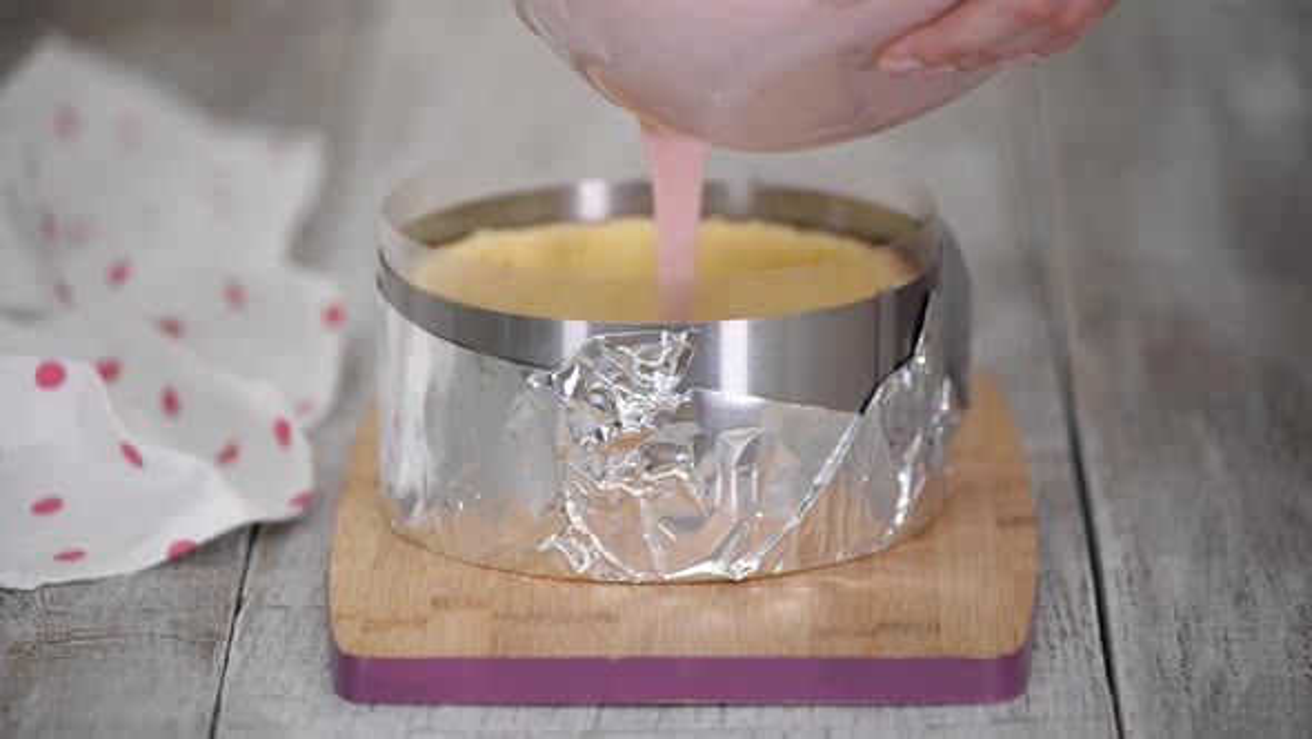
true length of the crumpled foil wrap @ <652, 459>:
17.5 cm.
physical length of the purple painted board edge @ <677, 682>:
20.5 cm.
